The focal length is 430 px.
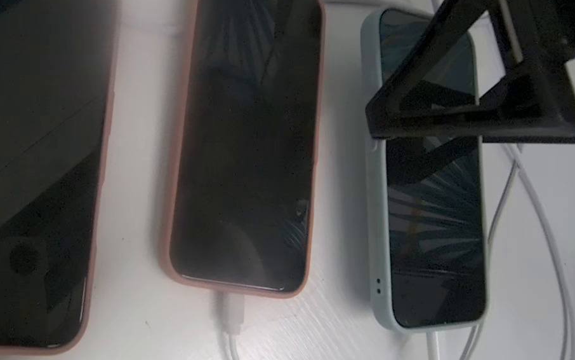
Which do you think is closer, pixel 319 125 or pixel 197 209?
pixel 197 209

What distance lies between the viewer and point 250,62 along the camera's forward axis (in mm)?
211

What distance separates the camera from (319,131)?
0.753 ft

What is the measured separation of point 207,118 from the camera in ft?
0.634

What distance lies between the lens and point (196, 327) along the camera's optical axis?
182mm

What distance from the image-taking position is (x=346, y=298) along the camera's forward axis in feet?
0.762

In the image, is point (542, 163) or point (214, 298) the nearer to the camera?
point (214, 298)

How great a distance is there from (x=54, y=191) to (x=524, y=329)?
0.286m

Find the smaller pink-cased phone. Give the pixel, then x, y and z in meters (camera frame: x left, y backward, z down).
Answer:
[244, 127], at (0.022, -0.204, -0.023)

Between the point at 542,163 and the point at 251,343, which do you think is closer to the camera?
the point at 251,343

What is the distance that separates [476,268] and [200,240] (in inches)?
6.01

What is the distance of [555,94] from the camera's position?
160mm

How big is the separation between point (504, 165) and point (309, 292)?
0.170 metres

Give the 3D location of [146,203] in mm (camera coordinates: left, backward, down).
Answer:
(62, -179, 9)

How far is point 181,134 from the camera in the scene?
18.5cm

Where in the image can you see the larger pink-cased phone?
(0, 147)

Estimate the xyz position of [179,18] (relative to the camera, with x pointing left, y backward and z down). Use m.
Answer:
(0.053, -0.207, -0.074)

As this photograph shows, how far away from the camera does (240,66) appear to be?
20.8 centimetres

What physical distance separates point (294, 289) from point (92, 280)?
9.4cm
